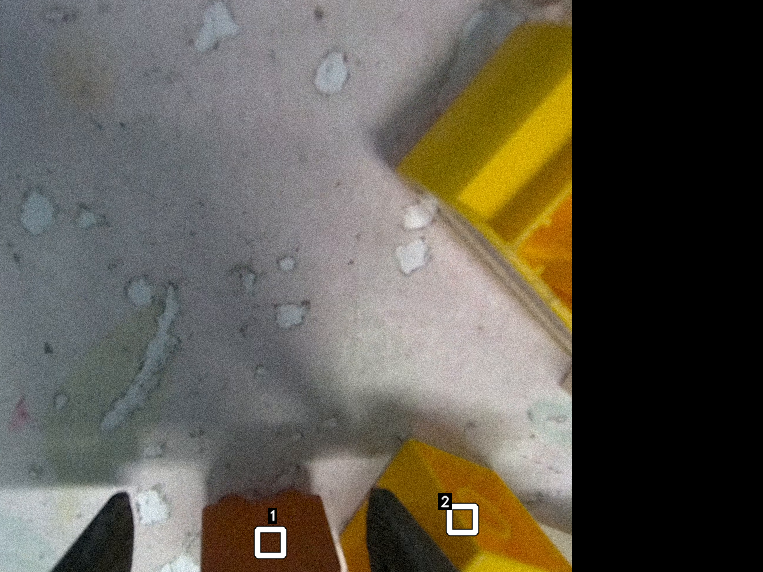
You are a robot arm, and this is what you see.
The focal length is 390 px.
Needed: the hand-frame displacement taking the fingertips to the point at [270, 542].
Right 0.5 centimeters; down 0.5 centimeters; back 0.5 centimeters
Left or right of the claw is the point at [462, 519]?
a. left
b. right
b
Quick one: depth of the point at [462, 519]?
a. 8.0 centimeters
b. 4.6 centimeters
a
